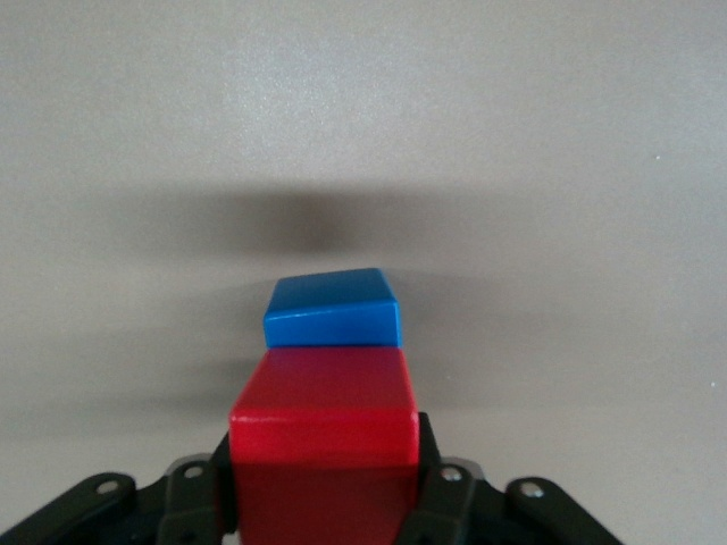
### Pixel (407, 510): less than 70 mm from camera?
no

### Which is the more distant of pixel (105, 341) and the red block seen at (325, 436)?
pixel (105, 341)

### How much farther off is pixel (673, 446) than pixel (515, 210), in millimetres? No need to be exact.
44 mm

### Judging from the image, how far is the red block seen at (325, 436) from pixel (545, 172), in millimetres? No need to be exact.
154 mm

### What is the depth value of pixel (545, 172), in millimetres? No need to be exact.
200 mm

